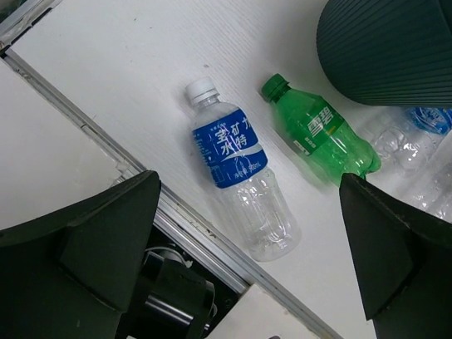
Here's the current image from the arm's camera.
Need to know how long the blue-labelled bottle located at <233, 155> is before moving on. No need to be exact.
My estimate is 209 mm.
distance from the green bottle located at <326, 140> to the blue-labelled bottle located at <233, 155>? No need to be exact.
Estimated: 103 mm.
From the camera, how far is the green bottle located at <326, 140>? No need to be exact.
About 358 mm from the camera.
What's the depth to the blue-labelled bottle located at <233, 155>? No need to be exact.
Around 333 mm.
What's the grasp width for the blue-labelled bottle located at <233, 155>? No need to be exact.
Around 61 mm across.
